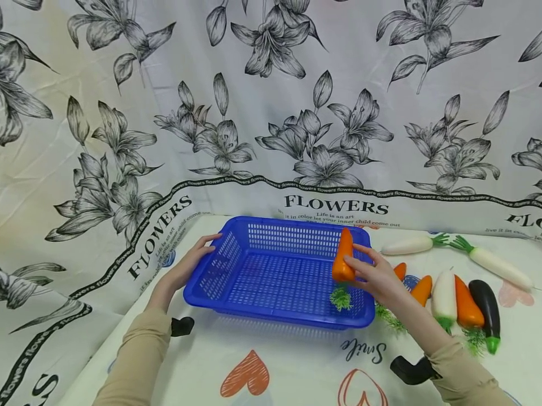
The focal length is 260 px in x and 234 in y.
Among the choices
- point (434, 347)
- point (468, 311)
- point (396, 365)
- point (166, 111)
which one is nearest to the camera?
point (434, 347)

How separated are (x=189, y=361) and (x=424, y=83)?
73.8 cm

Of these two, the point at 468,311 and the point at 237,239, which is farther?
the point at 237,239

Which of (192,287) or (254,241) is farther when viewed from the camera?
(254,241)

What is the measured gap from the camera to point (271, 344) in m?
0.506

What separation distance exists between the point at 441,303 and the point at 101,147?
75.6 centimetres

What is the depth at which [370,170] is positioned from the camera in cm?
65.5

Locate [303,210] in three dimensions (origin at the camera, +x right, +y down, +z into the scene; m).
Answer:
(0.101, 0.025, 0.795)

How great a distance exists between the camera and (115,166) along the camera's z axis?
0.589 m

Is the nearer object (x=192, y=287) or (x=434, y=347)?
(x=434, y=347)

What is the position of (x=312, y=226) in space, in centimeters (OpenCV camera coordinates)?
(10.2, 6.4, 64.6)

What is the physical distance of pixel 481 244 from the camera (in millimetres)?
654

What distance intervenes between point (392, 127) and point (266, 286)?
49.1cm

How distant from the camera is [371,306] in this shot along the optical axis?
0.438 meters

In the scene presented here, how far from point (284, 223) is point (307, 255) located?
11.6 cm

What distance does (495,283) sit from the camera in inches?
22.17

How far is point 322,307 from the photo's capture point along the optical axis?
0.553 metres

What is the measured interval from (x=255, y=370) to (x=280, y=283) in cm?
19.4

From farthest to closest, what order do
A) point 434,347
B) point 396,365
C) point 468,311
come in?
point 468,311, point 396,365, point 434,347

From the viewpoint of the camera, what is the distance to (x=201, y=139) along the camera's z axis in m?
0.700

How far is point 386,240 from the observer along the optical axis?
69.4 cm

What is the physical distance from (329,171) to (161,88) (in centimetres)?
44.3

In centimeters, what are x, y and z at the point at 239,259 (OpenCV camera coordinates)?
(-7.7, 15.8, 68.1)
